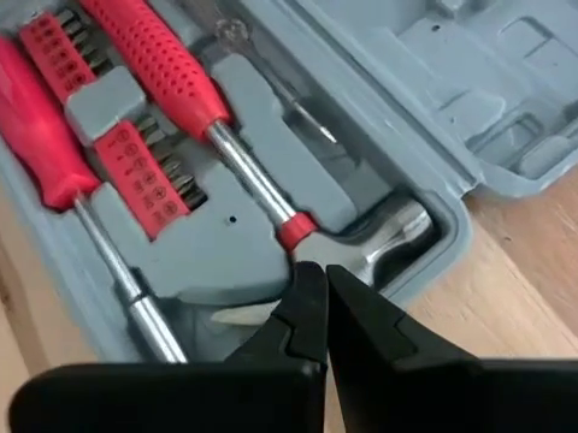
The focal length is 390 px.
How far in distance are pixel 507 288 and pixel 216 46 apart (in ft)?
0.472

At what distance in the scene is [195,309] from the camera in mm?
130

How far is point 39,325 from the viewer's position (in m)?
0.151

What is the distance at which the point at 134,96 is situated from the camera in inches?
5.88

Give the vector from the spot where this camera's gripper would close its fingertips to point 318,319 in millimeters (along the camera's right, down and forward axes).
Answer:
(-6, 0, -37)

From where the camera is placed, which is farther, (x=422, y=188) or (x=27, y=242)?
(x=27, y=242)

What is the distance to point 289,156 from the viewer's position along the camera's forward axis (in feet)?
0.443

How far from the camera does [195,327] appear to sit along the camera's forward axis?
0.129m

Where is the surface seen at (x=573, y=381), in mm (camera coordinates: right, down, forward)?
(26, 15, 34)

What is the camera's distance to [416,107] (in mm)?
133

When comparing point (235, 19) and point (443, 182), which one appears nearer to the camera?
point (443, 182)

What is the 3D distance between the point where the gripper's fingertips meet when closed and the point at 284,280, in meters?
0.019

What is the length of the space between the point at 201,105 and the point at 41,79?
0.242ft

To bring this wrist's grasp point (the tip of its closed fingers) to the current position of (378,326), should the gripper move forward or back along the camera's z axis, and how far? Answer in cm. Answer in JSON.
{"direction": "back", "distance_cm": 4.0}

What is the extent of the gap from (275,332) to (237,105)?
0.100m

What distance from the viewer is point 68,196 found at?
0.141 meters

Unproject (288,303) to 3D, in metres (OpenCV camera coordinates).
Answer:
(0.000, 0.018, 0.079)

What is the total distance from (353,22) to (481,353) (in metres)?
0.137

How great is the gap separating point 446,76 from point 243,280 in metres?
0.110

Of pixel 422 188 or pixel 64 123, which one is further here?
pixel 64 123

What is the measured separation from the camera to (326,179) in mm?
131

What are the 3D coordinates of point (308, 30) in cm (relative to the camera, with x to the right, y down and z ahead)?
(0.8, -7.0, 14.6)

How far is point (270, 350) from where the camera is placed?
0.061 metres

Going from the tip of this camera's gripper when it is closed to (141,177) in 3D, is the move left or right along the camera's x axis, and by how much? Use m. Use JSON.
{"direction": "left", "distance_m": 0.064}

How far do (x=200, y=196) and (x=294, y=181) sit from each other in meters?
0.034
